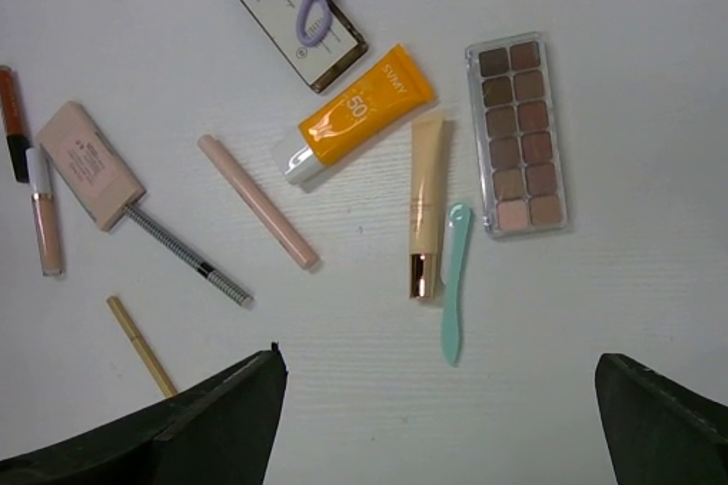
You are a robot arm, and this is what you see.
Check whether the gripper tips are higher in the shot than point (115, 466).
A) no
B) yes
B)
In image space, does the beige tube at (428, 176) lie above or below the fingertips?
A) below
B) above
B)
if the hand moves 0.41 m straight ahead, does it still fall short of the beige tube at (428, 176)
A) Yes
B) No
B)
